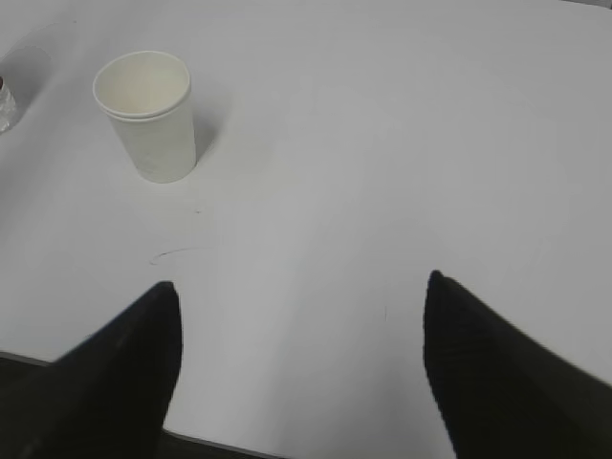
**Question:** If a tool sweeps the cup leftward in the camera image, does the cup get closer to the bottle seen at (7,102)?
**Answer:** yes

**Question:** Would sliding the bottle seen at (7,102) a little leftward in the image bring it nearer to the cup?
**Answer:** no

